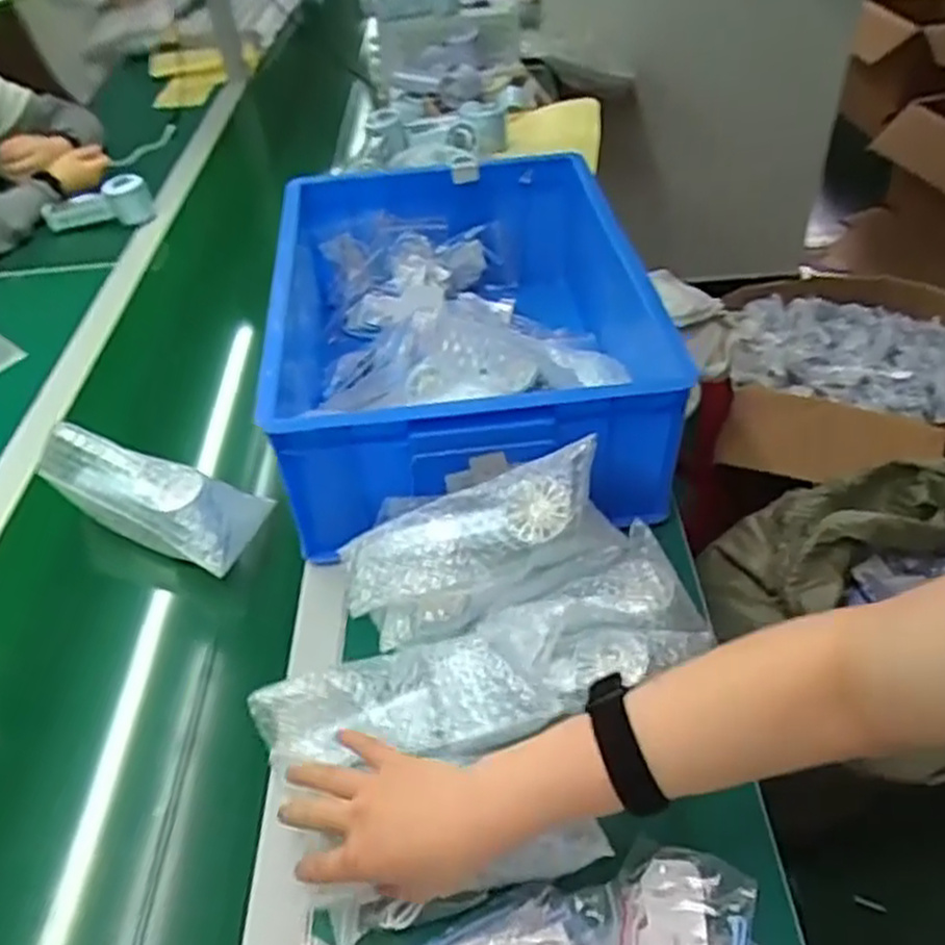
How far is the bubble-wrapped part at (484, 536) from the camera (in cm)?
61.3
